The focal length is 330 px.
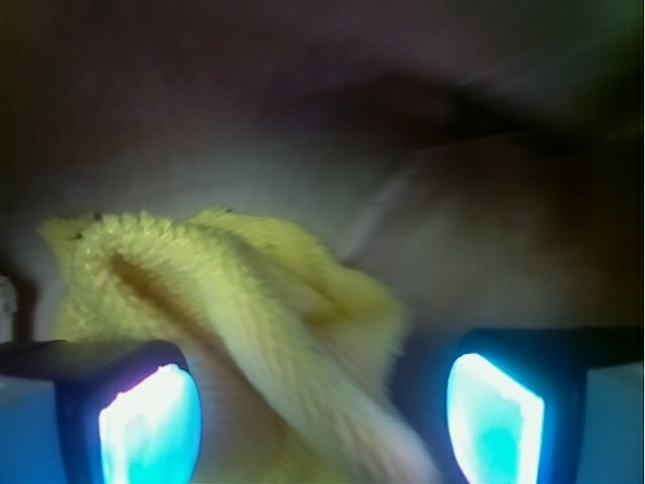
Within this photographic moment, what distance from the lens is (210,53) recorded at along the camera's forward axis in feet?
0.268

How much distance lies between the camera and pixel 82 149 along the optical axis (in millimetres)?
92

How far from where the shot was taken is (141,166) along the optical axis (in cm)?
9.7

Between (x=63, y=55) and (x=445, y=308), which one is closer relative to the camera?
(x=63, y=55)

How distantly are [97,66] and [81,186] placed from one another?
0.036 metres

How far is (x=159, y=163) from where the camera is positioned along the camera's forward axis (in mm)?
97

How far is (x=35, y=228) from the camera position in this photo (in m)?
0.096

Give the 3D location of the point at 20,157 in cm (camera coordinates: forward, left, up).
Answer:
(9.0, 8.4, 2.6)

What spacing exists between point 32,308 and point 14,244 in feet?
0.067

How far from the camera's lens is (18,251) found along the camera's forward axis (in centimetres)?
9.6

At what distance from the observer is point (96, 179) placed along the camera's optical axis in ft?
0.315

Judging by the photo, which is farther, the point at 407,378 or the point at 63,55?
the point at 407,378

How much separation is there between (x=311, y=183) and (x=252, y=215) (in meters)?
0.020

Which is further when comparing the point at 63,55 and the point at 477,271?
the point at 477,271

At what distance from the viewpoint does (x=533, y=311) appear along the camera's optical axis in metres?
0.097

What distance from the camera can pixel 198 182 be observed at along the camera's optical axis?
0.099m

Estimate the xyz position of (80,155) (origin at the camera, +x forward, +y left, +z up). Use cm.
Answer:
(9.3, 6.6, 2.7)

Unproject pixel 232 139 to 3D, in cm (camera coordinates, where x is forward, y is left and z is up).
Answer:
(9.7, 2.2, 3.2)

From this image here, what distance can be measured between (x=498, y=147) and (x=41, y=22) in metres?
0.120

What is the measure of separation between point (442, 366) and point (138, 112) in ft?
0.380

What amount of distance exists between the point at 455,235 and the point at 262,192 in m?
0.059
